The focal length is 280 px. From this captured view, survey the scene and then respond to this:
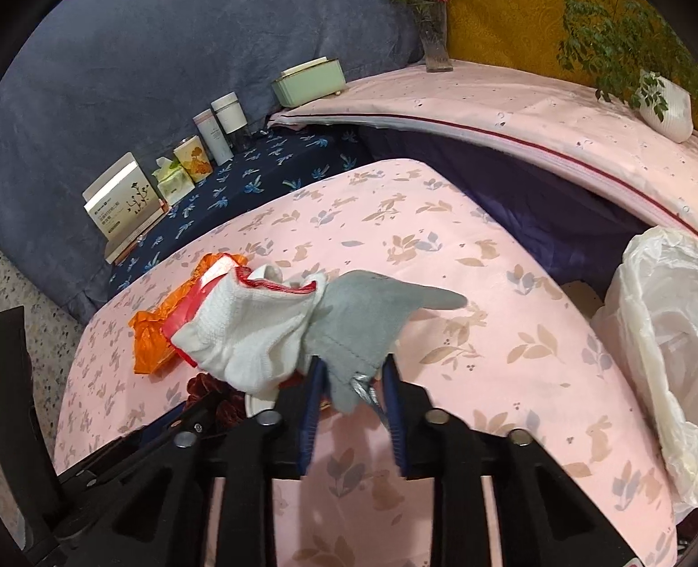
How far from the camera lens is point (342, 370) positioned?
110 mm

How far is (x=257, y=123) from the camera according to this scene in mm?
778

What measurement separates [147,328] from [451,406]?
274mm

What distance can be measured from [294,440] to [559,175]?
351 mm

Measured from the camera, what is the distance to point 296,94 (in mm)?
642

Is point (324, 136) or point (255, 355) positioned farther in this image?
point (324, 136)

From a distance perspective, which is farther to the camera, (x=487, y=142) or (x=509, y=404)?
(x=487, y=142)

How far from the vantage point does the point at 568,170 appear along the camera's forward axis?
0.219m

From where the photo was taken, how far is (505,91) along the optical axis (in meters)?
0.410

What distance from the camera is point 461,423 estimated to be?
71 mm

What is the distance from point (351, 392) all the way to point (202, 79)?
3.071 feet

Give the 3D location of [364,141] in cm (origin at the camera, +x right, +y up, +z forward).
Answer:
(3.7, 36.4, 64.8)

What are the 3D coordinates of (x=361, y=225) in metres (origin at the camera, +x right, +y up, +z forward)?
(0.012, 0.055, 0.261)

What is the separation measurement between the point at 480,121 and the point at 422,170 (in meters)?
0.113

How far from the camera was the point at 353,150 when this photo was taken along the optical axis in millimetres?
646

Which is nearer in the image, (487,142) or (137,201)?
(487,142)

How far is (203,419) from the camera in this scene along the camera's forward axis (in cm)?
13.1
